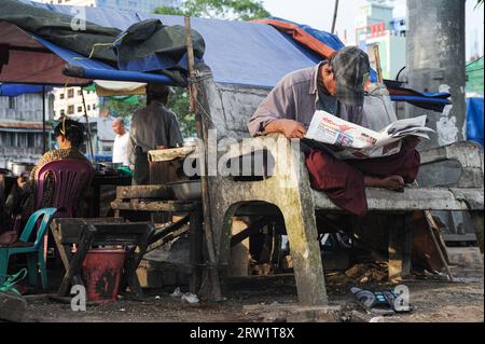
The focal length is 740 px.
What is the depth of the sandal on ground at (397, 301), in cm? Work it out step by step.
Edge pixels: (383, 294), (409, 294)
Actual size: about 17.4 cm
Apparent size = 409 - 383 = 26 px
Distance = focal length * actual size / apparent size = 740 * 17.4 / 26 = 495.2 cm
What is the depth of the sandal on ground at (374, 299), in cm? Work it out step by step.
Edge pixels: (349, 292), (390, 299)
Actual size: about 27.6 cm
Apparent size = sqrt((390 - 349)^2 + (299 - 292)^2) = 42 px
Distance = focal length * actual size / apparent size = 740 * 27.6 / 42 = 486.3 cm
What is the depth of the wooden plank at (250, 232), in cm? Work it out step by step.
Edge pixels: (230, 243), (267, 219)
Actual size: about 38.1 cm
Apparent size = sqrt((267 - 230)^2 + (243 - 219)^2) = 44 px
Distance = focal length * actual size / apparent size = 740 * 38.1 / 44 = 640.8 cm
